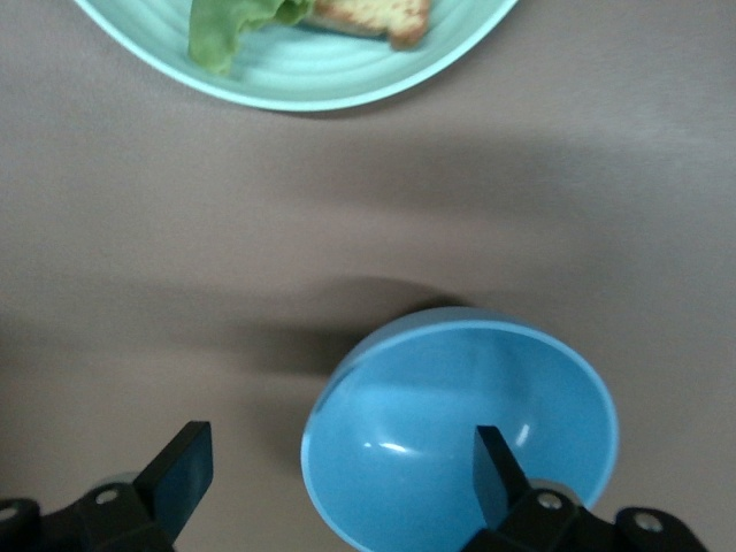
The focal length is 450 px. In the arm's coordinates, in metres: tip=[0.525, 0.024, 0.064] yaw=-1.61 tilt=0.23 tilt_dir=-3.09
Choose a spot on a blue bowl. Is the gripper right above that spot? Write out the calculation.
Blue bowl: at (386, 443)
Spot straight below the gripper: (348, 354)
Error right in the picture ≈ 0.020 m
Error up in the picture ≈ -0.050 m
Picture right, in the arm's axes = (cos(yaw), sin(yaw)) = (cos(-1.61), sin(-1.61)) = (-0.039, -0.999)
Picture up, in the arm's axes = (-sin(yaw), cos(yaw)) = (0.999, -0.039)
Move = error right · picture right + error up · picture up = 0.020 · (-0.039, -0.999) + (-0.050) · (0.999, -0.039) = (-0.051, -0.018) m
Target = tip + move = (0.525, 0.024) + (-0.051, -0.018) = (0.474, 0.006) m
Distance to move = √((-0.051)² + (-0.018)²) = 0.054 m
Lined up (within 0.02 m)? 0.054 ≥ 0.02, so no
